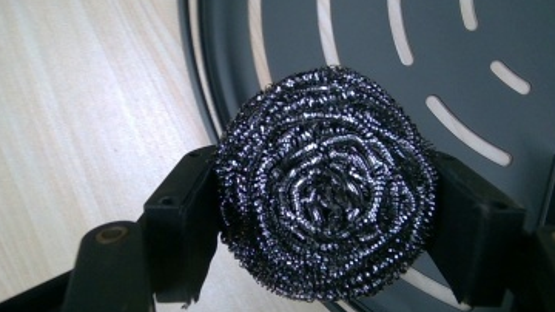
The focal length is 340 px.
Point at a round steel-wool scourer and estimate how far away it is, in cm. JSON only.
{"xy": [326, 170], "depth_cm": 6.8}
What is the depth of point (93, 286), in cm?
5.1
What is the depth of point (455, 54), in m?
0.188
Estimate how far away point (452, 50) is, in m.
0.188
